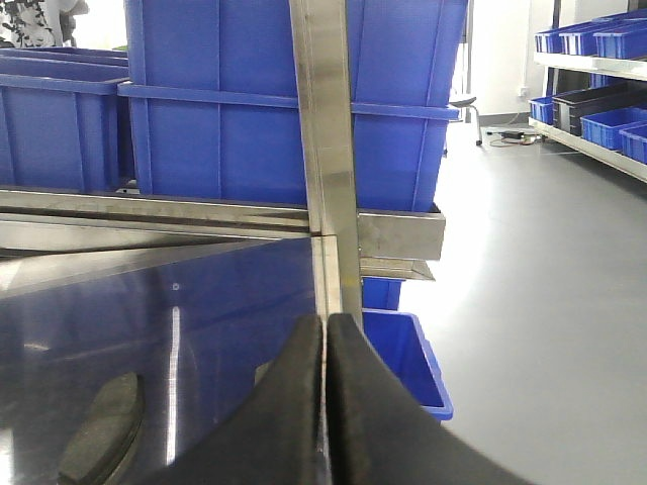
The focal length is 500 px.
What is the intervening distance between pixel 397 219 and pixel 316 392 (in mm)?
639

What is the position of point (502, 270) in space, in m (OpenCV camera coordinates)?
(0.833, 0.206, 2.323)

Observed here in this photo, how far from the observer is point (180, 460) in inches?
2.65

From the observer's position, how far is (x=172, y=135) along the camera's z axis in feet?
2.358

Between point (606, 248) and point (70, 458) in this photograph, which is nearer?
point (70, 458)

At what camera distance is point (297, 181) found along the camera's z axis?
0.744m

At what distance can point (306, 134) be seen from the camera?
627mm

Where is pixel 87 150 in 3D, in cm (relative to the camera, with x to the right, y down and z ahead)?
(-34.3, -11.1, 73.1)

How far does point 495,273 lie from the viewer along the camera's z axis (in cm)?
229.8

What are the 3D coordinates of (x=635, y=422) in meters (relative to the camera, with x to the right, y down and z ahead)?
(0.873, 0.552, 1.404)

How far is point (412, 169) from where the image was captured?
0.742 meters

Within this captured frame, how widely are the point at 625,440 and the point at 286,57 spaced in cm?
136.0

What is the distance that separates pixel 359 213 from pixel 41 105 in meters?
0.470

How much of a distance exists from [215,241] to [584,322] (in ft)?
5.473

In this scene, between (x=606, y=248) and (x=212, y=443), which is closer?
(x=212, y=443)

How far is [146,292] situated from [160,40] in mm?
345

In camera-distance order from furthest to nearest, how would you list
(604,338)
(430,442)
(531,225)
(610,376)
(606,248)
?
(531,225) > (606,248) > (604,338) > (610,376) > (430,442)

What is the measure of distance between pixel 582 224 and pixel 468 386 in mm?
1559

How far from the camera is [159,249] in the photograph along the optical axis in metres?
0.664

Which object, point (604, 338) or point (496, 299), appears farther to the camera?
point (496, 299)

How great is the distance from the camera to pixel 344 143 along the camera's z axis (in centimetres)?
62.6

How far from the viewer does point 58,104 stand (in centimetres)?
70.2

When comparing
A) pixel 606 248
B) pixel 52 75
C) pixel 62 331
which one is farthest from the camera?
pixel 606 248
